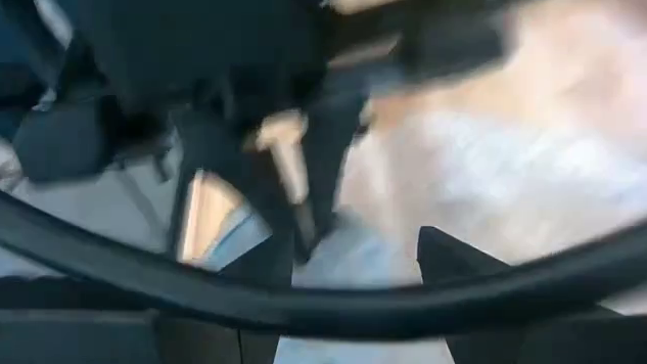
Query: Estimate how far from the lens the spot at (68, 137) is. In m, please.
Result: Around 0.125 m.
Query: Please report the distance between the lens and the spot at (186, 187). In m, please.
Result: Around 0.343 m.
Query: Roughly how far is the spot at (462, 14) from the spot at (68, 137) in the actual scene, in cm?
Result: Around 15.2 cm.
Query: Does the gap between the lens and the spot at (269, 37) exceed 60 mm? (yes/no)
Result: Yes.
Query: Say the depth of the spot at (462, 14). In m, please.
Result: Around 0.115 m.
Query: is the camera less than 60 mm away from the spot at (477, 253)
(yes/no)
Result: No.
